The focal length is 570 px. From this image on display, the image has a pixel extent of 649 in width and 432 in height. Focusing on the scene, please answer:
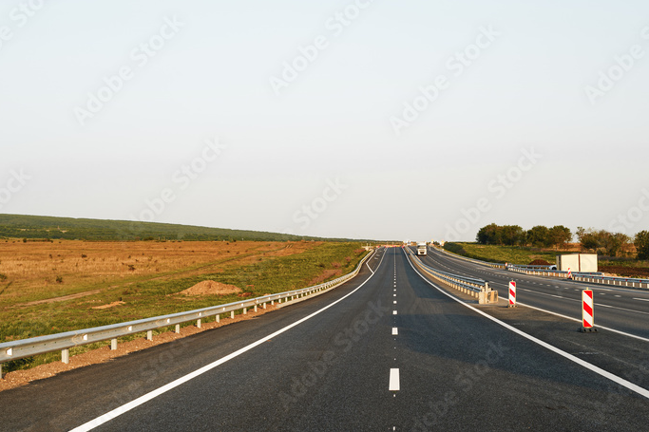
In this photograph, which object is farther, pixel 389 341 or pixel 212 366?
pixel 389 341

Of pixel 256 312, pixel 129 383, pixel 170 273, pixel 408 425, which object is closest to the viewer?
pixel 408 425

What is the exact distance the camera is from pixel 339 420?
22.9 ft

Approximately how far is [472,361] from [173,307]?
2011 cm

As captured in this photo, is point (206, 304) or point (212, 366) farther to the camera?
point (206, 304)

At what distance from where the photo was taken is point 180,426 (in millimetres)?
6887

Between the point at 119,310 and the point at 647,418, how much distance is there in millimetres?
24987

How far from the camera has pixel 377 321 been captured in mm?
20237

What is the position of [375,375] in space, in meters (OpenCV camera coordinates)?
(0.93, 2.87, 10.07)

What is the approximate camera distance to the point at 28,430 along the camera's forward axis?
22.5 ft

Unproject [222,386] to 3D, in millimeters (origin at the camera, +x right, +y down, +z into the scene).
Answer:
(-1604, 2744, 9208)

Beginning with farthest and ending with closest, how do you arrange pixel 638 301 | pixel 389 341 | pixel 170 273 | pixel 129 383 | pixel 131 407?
pixel 170 273 → pixel 638 301 → pixel 389 341 → pixel 129 383 → pixel 131 407

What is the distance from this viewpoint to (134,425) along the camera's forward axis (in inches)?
275

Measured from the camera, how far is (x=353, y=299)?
33.4 meters

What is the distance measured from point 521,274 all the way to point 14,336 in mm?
63389

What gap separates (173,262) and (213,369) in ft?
209

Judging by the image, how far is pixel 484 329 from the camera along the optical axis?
16895 millimetres

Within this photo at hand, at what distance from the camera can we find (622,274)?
204 feet

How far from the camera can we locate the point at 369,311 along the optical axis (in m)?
24.4

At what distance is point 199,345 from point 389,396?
7.66m

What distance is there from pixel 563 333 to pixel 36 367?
1303cm

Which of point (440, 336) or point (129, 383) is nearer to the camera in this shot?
point (129, 383)

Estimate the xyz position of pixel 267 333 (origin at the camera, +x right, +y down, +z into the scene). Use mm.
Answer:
(-1652, 3502, 16935)
